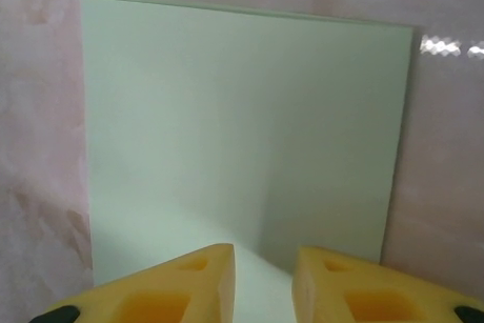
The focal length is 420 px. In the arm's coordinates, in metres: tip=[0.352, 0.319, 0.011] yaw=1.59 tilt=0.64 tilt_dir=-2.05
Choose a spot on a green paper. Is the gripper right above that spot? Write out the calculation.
Green paper: at (250, 122)
Spot straight below the gripper: (275, 258)
Error right in the image ≈ -0.005 m
Error up in the image ≈ 0.031 m
Image right, in the arm's axes = (cos(yaw), sin(yaw)) = (cos(1.59), sin(1.59)) = (-0.019, 1.000)
Image up, in the arm's axes = (-sin(yaw), cos(yaw)) = (-1.000, -0.019)
Move = error right × image right + error up × image up = -0.005 × (-0.019, 1.000) + 0.031 × (-1.000, -0.019) = (-0.031, -0.006) m
Target = tip + move = (0.352, 0.319) + (-0.031, -0.006) = (0.321, 0.313) m
Length of the move = √((-0.031)² + (-0.006)²) = 0.032 m
Lined up (within 0.02 m)? 0.032 ≥ 0.02, so no
